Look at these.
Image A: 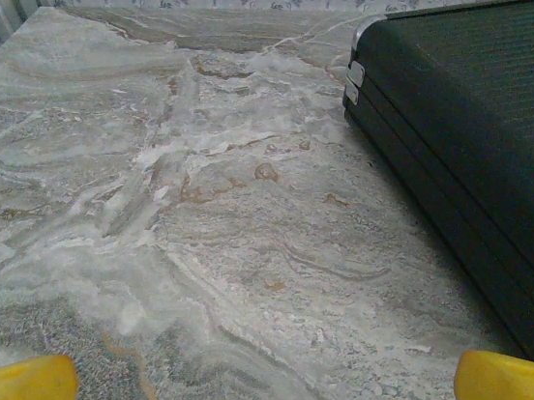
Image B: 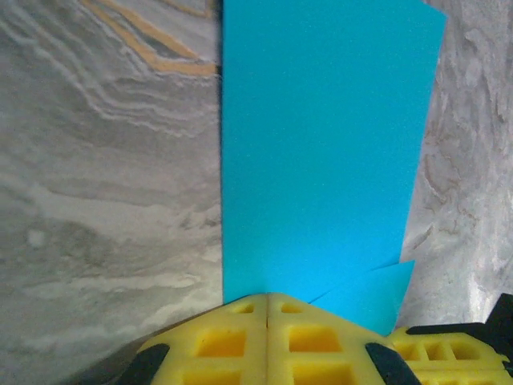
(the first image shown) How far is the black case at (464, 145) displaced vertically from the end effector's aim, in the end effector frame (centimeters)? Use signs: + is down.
-3.9
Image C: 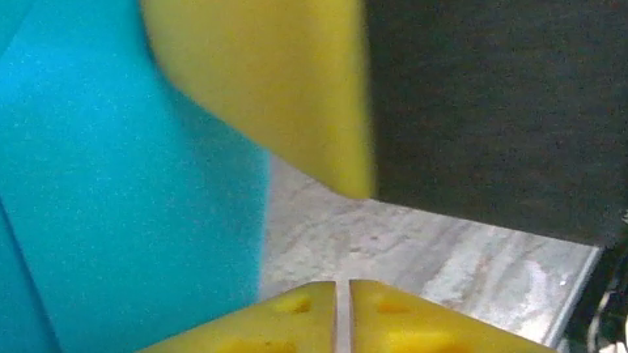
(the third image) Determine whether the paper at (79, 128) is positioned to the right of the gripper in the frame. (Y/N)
N
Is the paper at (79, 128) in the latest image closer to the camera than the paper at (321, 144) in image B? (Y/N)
Y
